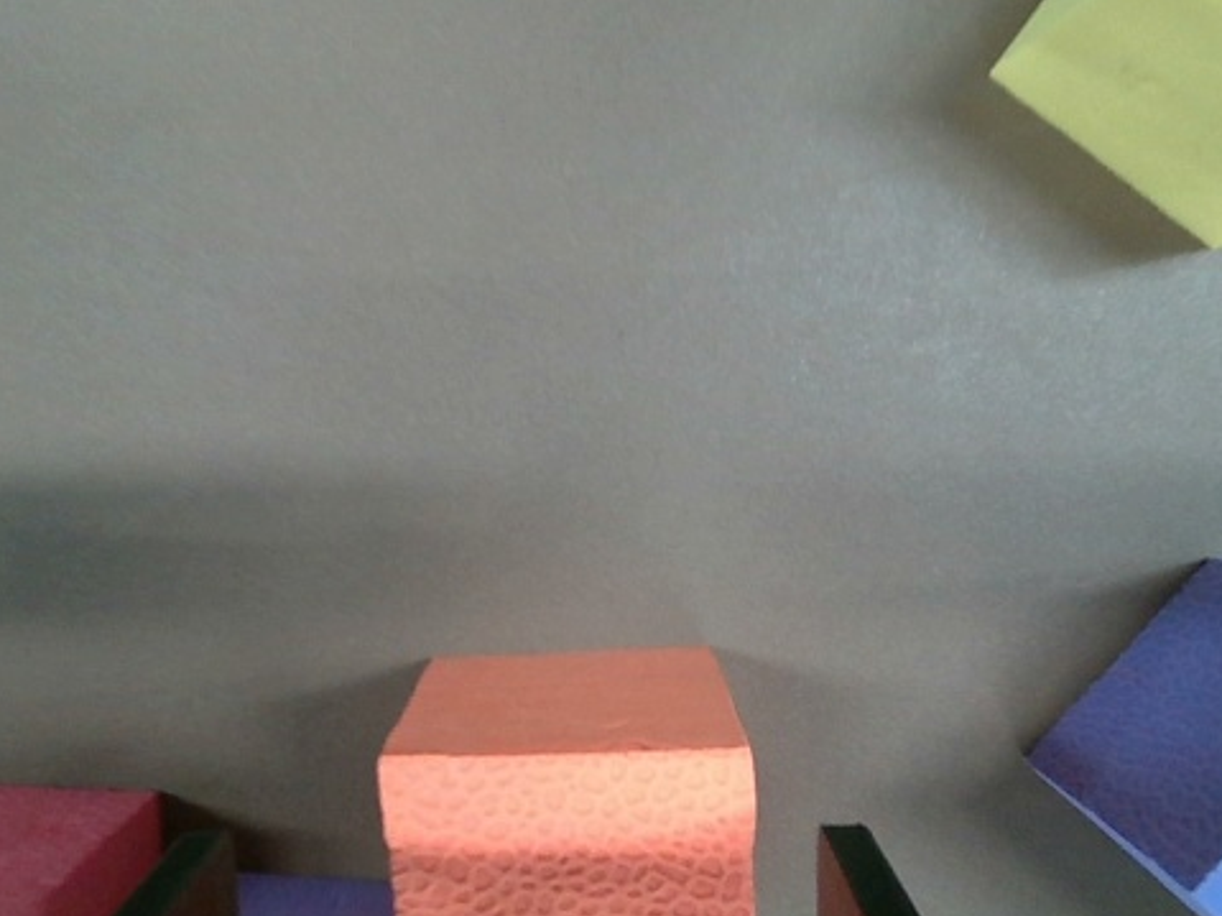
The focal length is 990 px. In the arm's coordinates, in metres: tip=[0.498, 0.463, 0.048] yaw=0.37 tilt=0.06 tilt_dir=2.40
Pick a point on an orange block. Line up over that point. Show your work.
Orange block: at (567, 879)
Going straight down, the gripper lands at: (527, 845)
Gap right in the image: about 0.007 m
Gap up in the image: about -0.001 m
Image right, in the arm's axes = (cos(yaw), sin(yaw)) = (cos(0.37), sin(0.37)) = (0.932, 0.362)
Image up, in the arm's axes = (-sin(yaw), cos(yaw)) = (-0.362, 0.932)
Move = gap right * image right + gap up * image up = 0.007 * (0.932, 0.362) + (-0.001) * (-0.362, 0.932) = (0.007, 0.002) m
Target = tip + move = (0.498, 0.463) + (0.007, 0.002) = (0.505, 0.465) m
Distance to move = sqrt(0.007^2 + 0.002^2) = 0.007 m
Lined up to begin with (within 0.02 m)? 0.007 < 0.02, so yes
